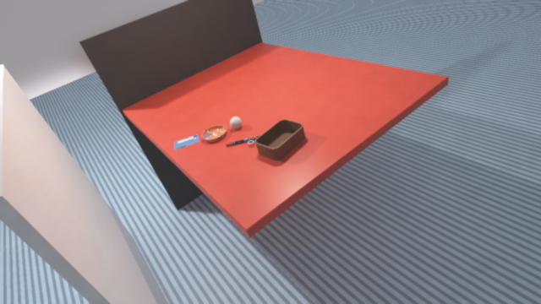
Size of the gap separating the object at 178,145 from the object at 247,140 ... 11.8 centimeters
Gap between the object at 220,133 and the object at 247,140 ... 4.4 centimeters
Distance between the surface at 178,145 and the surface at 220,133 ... 14.6 centimeters
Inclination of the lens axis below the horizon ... 35°
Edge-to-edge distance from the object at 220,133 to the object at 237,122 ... 1.6 centimeters
